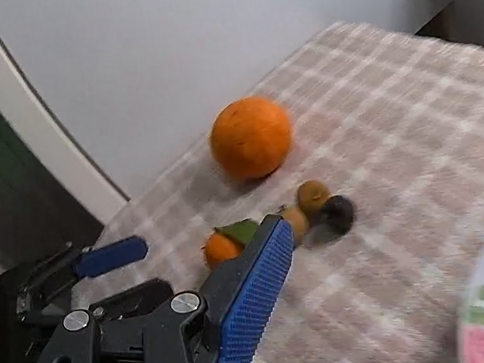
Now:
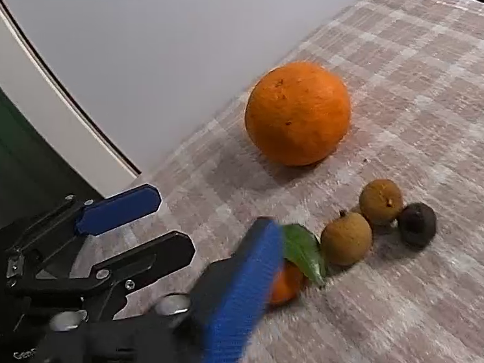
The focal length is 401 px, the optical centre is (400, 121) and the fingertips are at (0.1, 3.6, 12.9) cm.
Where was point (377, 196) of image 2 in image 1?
[306, 193]
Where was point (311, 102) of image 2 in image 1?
[258, 126]
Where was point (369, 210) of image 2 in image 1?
[303, 204]
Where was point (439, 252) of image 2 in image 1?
[358, 233]
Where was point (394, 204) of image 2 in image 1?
[320, 198]
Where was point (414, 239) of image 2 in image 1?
[338, 224]
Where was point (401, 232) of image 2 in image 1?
[329, 220]
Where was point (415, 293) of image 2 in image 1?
[339, 265]
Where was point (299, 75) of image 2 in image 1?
[249, 106]
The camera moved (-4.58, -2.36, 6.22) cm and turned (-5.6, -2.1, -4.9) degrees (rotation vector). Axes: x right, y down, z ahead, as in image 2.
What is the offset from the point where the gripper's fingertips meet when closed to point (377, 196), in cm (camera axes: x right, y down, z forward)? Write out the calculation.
Match in image 1: (306, 193)
Lens distortion: small
With the camera's turn undone = (306, 193) rotated by (5.6, 2.1, 4.9) degrees = (318, 145)
Parallax in x = 318 − 377 = -59 px
Pixels from centre = 318 − 400 = -82 px
Depth = (focal length × move right − pixels from centre × move ahead) ÷ parallax = (401 × (-4.58) − (-82) × 6.22) ÷ (-59) = (-1836.58 − (-510.04)) ÷ (-59) = -1326.54 ÷ (-59) = 22.5 cm
Right of the camera = (x − centre x) × depth ÷ focal length = (377 − 400) × 22.5 ÷ 401 = -1.3 cm
Down from the camera = (y − centre y) × depth ÷ focal length = (196 − 121) × 22.5 ÷ 401 = 4.2 cm
Offset = (right, down, depth) − fingertips = (-1.3, 4.2, 22.5) − (0.1, 3.6, 12.9) = (-1.4, 0.6, 9.6) cm
Between the fingers? no
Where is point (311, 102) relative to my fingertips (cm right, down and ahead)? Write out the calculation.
Match in image 1: (258, 126)
Lens distortion: too large to triangulate
Depth by eye ≈ 24.7 cm
Right of the camera = (x − centre x) × depth ÷ focal length = (311 − 400) × 24.7 ÷ 401 = -5.5 cm
Down from the camera = (y − centre y) × depth ÷ focal length = (102 − 121) × 24.7 ÷ 401 = -1.2 cm
Offset = (right, down, depth) − fingertips = (-5.5, -1.2, 24.7) − (0.1, 3.6, 12.9) = (-5.6, -4.8, 11.8) cm
Between the fingers? no
